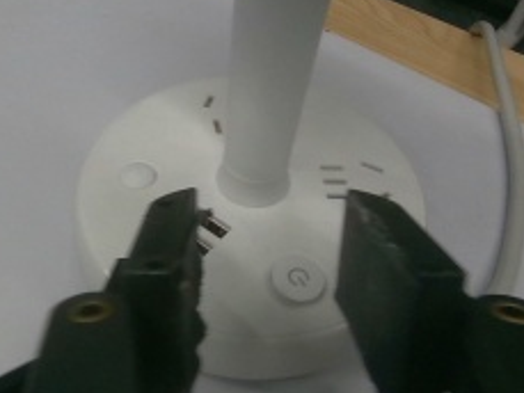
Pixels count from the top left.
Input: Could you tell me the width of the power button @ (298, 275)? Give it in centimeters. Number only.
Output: 1.5
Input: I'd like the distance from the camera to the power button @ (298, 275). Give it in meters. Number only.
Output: 0.143
